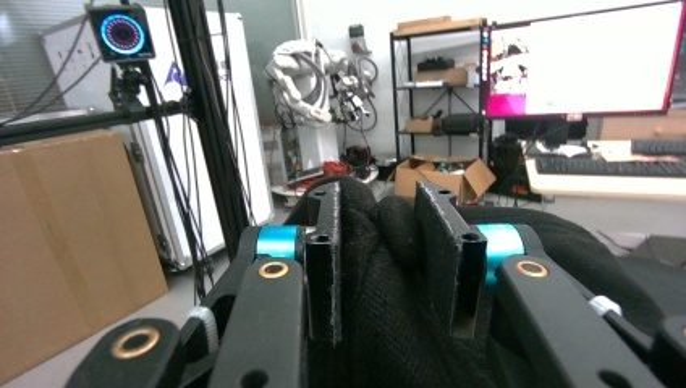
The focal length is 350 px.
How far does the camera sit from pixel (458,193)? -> 92.1 in
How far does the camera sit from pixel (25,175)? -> 52.3 in
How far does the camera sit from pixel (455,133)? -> 109.5 in
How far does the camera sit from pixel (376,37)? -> 114.7 in
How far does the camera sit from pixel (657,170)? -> 43.3 in
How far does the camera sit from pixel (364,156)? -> 128.0 in
